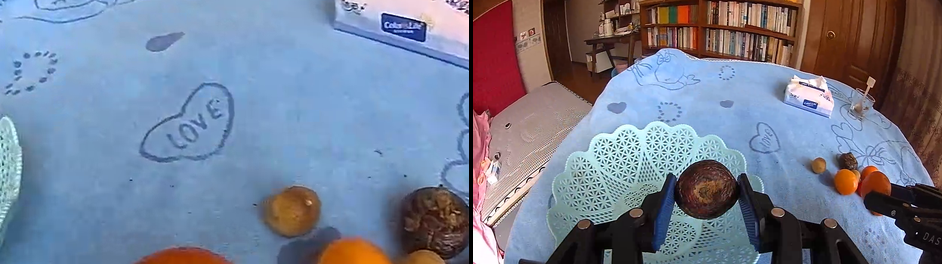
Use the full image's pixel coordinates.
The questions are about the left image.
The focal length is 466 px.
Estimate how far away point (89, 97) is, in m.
0.363
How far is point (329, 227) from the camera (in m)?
0.233
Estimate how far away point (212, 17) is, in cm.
40.7
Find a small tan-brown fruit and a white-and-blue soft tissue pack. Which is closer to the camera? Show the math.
Small tan-brown fruit: at (291, 211), depth: about 22.3 cm
White-and-blue soft tissue pack: at (422, 9), depth: about 28.7 cm
Depths: 22.3 < 28.7
Answer: small tan-brown fruit
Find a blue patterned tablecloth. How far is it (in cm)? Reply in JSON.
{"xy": [339, 122], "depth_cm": 28.2}
